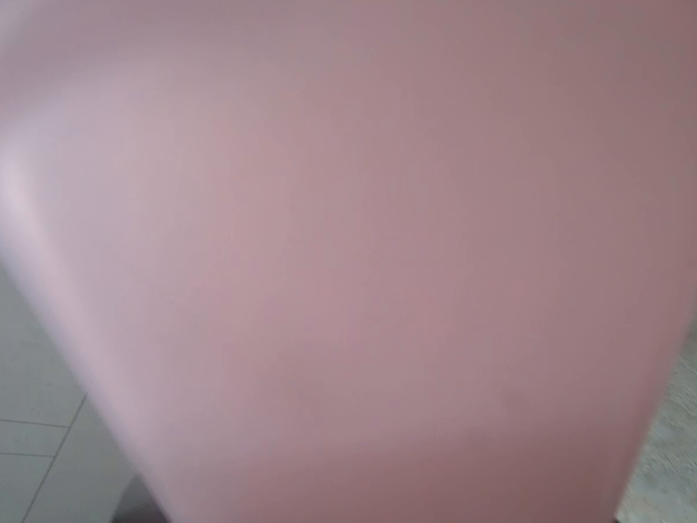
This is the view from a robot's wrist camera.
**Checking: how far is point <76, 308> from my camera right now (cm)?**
Depth: 7.0cm.

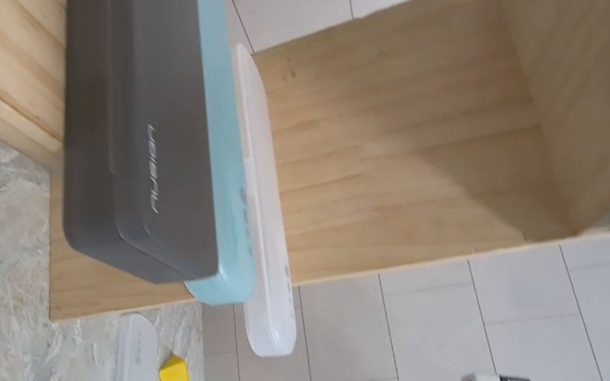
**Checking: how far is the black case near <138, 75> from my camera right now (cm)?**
Depth: 14.8cm.

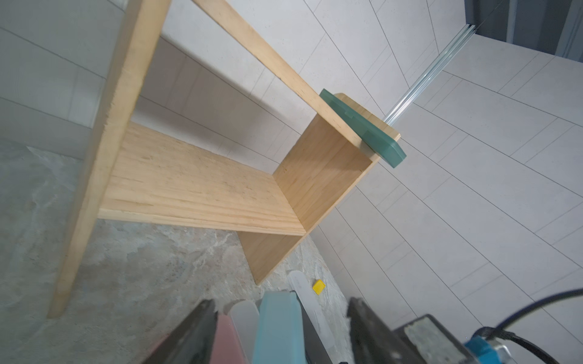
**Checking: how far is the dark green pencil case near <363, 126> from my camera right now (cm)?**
Depth: 33.5cm.

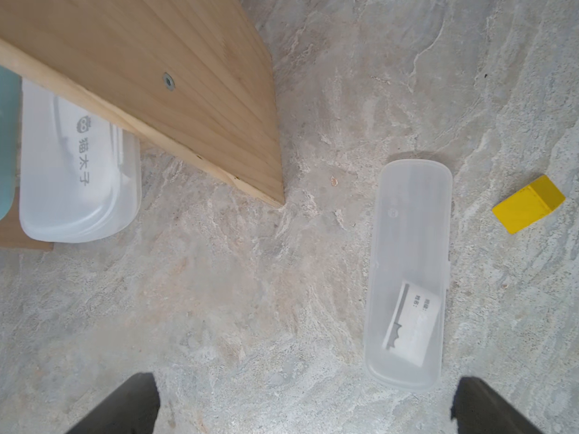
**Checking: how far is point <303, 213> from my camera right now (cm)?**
Depth: 38.1cm.

